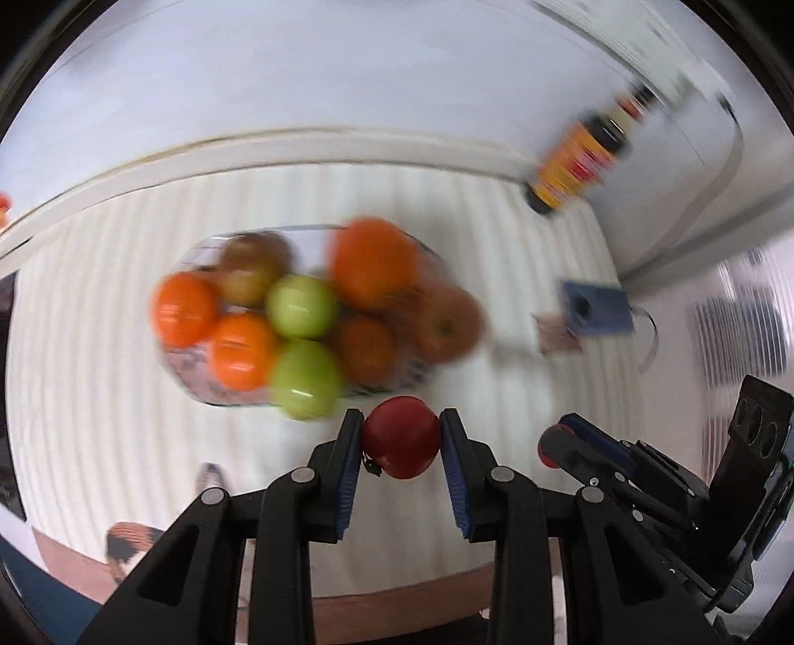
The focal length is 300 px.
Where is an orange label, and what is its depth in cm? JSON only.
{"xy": [574, 166], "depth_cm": 28.0}
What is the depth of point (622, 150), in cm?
23.3
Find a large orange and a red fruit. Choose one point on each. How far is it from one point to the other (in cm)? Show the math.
Large orange: at (373, 258), depth ≈ 22.0 cm
Red fruit: at (401, 433), depth ≈ 10.6 cm
Gap across the image ≈ 9.5 cm
Depth gap = 22.0 − 10.6 = 11.4 cm
Distance = √(gap across the image² + depth gap²) = √(9.5² + 11.4²) = 14.8 cm
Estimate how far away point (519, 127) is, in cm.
29.4
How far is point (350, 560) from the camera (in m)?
0.235
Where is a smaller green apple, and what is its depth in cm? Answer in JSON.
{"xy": [301, 303], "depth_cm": 21.4}
